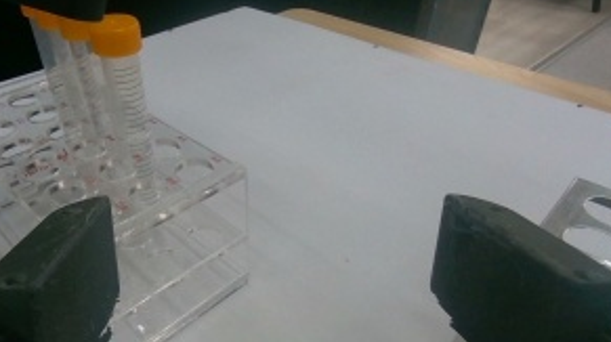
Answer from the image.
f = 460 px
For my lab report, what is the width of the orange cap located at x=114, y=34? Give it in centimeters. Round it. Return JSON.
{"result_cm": 2}

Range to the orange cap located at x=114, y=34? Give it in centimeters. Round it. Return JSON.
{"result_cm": 18}

